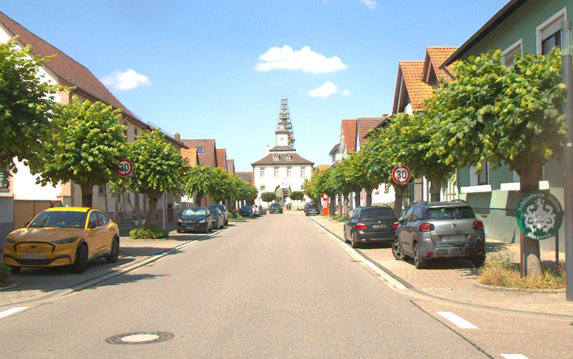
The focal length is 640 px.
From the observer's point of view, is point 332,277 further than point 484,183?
No

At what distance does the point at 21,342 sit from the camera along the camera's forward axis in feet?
24.5

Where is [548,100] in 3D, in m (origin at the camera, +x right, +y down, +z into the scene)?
(4.50, -1.28, 10.96)

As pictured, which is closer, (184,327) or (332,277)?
(184,327)

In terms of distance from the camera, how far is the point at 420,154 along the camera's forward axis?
1881 centimetres

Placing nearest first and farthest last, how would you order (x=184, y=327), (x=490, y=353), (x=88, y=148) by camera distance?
(x=490, y=353) → (x=184, y=327) → (x=88, y=148)

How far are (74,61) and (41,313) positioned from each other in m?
35.2

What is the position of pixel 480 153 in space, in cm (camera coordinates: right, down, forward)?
(374, -48, 1230)

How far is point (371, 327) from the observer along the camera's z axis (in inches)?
322

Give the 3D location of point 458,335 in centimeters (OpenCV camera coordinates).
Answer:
(206, 178, 758)

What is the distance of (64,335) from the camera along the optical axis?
776 centimetres

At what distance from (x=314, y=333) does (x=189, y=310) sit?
2734 mm

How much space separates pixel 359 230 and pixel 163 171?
35.5 feet

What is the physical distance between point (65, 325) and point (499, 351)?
5662mm

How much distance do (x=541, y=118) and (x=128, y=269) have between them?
11.2 metres

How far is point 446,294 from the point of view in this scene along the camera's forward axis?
38.2 ft

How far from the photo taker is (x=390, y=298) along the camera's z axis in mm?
11032

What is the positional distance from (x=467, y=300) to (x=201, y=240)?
21732 millimetres

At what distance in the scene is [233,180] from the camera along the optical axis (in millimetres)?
73353

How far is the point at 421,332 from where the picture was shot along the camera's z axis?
7.81 metres

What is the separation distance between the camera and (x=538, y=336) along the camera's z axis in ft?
24.8

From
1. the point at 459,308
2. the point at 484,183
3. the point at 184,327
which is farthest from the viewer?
the point at 484,183

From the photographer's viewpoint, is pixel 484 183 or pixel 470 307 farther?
pixel 484 183
